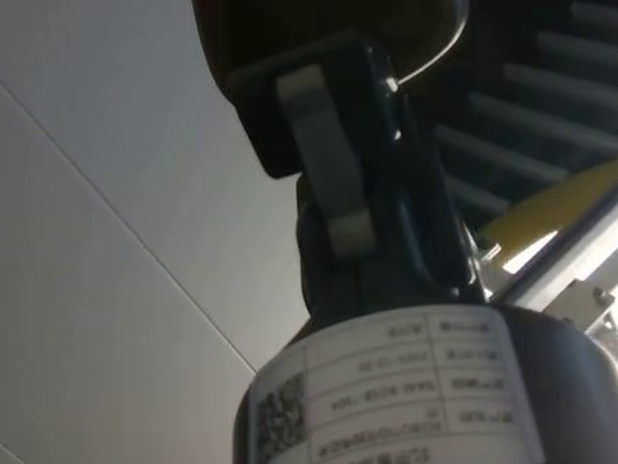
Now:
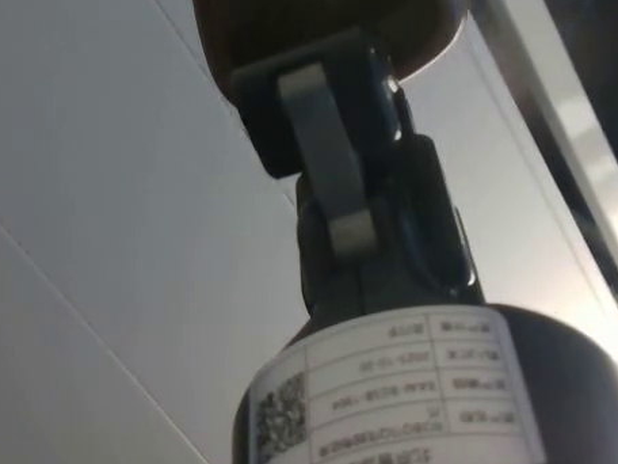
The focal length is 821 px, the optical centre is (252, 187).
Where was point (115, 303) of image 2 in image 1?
out of view
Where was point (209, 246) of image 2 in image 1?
[48, 282]
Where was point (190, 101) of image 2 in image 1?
[10, 136]
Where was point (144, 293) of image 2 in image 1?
out of view
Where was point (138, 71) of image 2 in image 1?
out of view
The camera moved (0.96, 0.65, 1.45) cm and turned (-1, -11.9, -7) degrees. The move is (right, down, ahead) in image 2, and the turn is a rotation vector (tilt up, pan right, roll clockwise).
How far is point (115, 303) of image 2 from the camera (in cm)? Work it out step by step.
Same point in image 1: out of view, so can't triangulate
Depth by eye ≈ 138.5 cm
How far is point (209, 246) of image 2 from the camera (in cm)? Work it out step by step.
Same point in image 1: (48, 282)
Lens distortion: small
With the camera's turn undone = (48, 282) rotated by (1, 11.9, 7) degrees = (214, 250)
Disparity in x = 214 - 209 = 5 px, too small to triangulate
Depth by eye ≈ 138.8 cm
